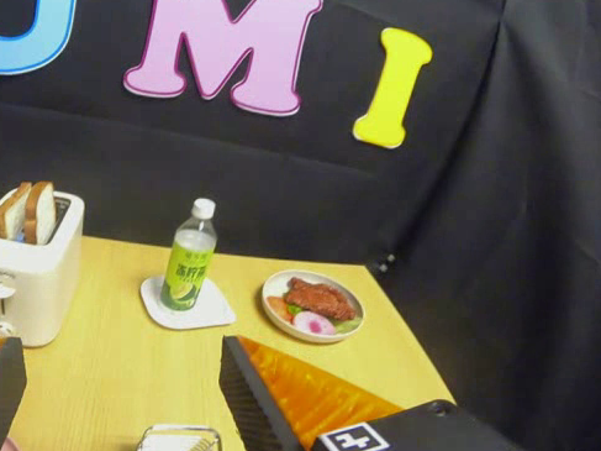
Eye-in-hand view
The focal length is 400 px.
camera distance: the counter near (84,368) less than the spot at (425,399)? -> yes
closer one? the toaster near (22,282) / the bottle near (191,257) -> the toaster
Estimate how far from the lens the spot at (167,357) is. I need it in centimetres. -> 51.7 centimetres
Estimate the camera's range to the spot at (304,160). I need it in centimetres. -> 87.2 centimetres
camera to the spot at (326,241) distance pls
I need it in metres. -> 1.009 metres
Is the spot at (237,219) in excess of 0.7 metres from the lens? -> yes
